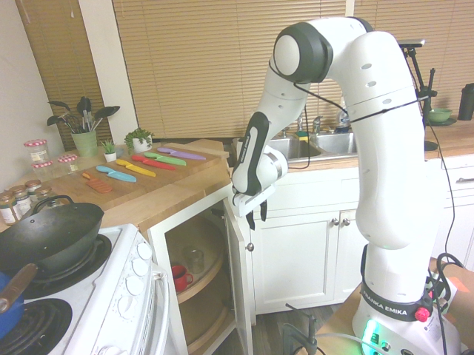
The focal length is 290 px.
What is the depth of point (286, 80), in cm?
65.1
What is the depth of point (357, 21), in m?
0.559
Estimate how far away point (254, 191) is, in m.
0.814
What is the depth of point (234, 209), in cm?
97.1
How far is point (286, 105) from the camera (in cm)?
68.6
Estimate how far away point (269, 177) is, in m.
0.831
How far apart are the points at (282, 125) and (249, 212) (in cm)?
39.2
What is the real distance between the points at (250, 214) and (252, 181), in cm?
25.2
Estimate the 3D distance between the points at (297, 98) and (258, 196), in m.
0.417
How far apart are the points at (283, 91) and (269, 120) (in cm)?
7.5
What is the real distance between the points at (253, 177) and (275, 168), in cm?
9.1
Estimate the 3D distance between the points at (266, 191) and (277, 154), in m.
0.210
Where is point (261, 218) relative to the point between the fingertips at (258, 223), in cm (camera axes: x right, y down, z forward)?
1.5, -1.7, 1.3
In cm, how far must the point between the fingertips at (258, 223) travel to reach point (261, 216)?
3.1
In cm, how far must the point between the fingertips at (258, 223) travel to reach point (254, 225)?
3.7
